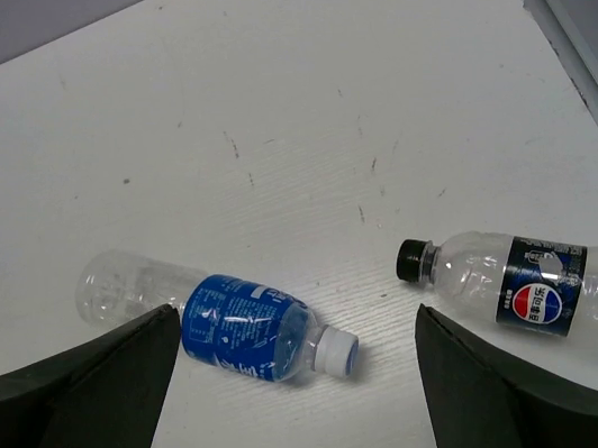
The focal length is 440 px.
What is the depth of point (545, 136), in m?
0.335
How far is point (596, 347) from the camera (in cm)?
26.2
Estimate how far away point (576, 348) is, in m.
0.290
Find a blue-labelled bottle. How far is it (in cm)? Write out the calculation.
Pixel: (245, 328)
Edge pixels: (204, 361), (230, 276)
Span in the image = √((230 − 204)² + (361 − 276)²) = 89 px
Real span ≈ 6.1 cm
Distance from the camera = focal length × real span ÷ span in the image = 440 × 6.1 ÷ 89 = 30.2 cm
